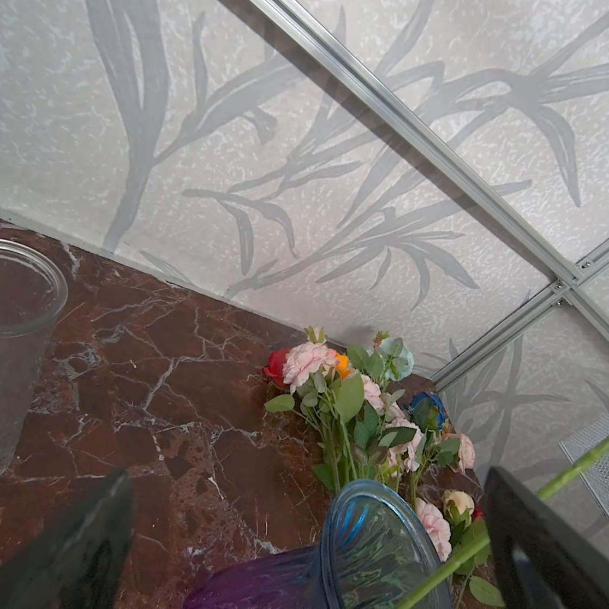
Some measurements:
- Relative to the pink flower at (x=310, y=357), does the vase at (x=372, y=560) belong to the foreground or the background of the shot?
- The foreground
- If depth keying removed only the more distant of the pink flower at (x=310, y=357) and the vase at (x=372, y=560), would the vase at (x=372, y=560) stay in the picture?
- Yes
